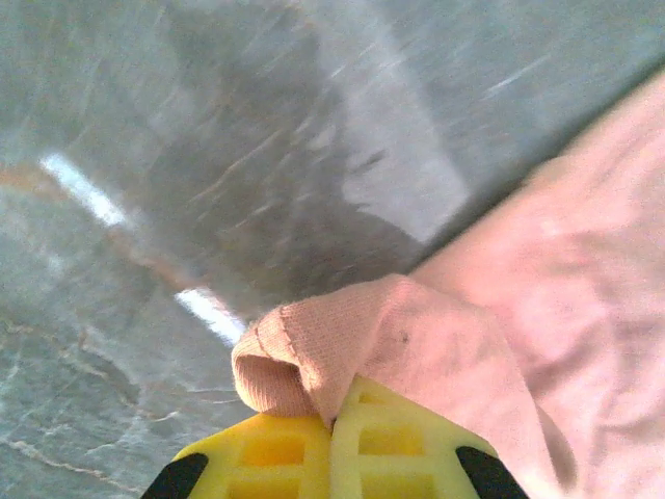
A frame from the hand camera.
If I'm looking through this camera, how far away is the surface at column 109, row 289? Roughly is fine.
roughly 105 mm
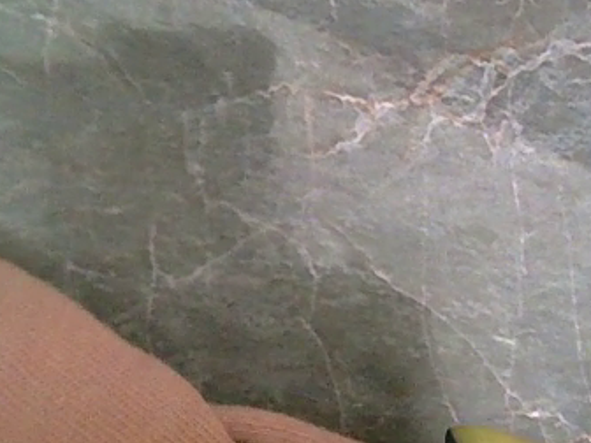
If I'm looking through this camera, how far away is the surface at column 298, row 21? Roughly is fine.
roughly 87 mm
